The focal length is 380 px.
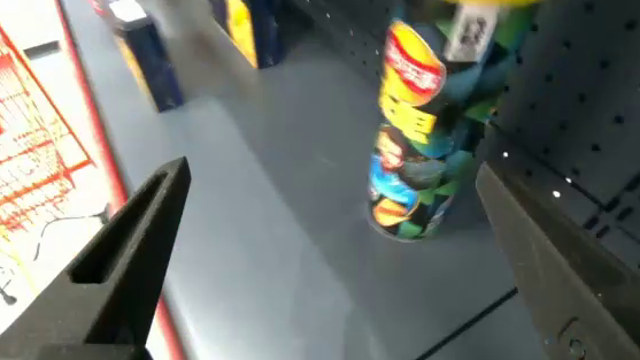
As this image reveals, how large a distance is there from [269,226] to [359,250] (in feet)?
0.273

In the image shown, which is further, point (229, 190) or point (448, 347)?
point (229, 190)

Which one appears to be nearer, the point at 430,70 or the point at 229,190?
the point at 430,70

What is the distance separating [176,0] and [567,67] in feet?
1.746

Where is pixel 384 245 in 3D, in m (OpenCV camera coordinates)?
(0.056, 0.057, 0.326)

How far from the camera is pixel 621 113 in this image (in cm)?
23.9

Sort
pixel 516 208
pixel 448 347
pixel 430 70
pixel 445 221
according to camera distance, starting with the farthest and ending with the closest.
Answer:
1. pixel 445 221
2. pixel 448 347
3. pixel 430 70
4. pixel 516 208

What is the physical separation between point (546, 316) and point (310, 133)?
34.4 centimetres

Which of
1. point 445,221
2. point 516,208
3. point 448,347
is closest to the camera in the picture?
point 516,208

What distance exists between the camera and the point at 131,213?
0.307 feet

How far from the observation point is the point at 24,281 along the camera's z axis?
1.231 meters

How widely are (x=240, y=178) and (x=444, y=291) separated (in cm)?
21.4

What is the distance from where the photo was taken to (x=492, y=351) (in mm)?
271

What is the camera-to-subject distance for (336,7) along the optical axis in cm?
50.3

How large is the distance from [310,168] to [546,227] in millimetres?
301

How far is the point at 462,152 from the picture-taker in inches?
9.59

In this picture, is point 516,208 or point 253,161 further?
point 253,161

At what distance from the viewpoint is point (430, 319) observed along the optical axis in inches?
11.24

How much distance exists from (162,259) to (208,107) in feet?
1.212

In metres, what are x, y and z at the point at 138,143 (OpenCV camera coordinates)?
(-0.198, -0.040, 0.406)

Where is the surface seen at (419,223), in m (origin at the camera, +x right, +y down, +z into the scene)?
(0.080, 0.035, 0.303)

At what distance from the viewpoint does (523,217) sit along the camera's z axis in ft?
0.322

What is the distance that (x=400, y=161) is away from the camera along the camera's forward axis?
256 mm
